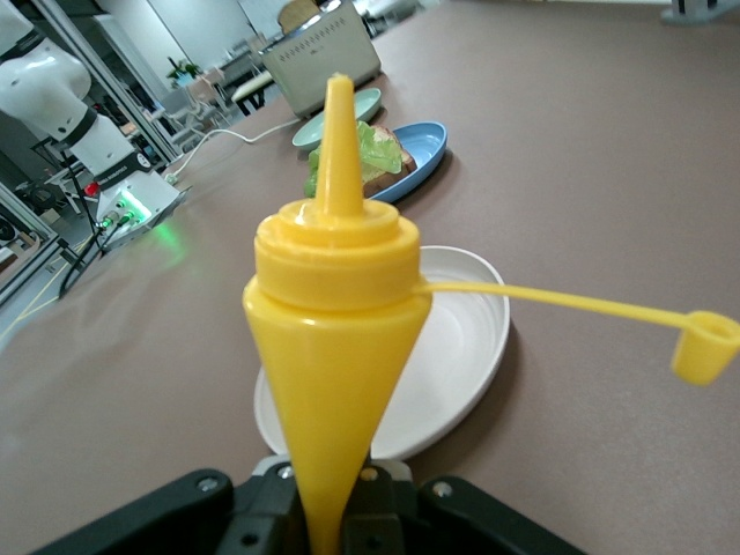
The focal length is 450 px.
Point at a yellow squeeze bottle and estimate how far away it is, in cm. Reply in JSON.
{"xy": [338, 309], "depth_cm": 8.9}
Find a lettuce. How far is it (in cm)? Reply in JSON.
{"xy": [378, 155], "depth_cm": 56.0}
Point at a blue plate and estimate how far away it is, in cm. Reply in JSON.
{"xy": [424, 139], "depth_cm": 59.7}
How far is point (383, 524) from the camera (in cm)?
9.2
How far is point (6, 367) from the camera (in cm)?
77.2
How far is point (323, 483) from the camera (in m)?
0.107
